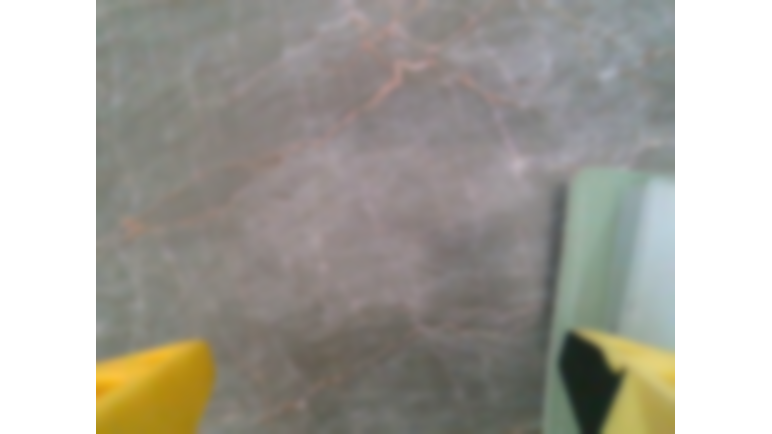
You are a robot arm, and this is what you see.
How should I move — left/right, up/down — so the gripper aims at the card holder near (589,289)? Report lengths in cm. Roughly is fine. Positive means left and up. -6, 1
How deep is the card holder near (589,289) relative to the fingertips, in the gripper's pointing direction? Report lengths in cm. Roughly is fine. 2
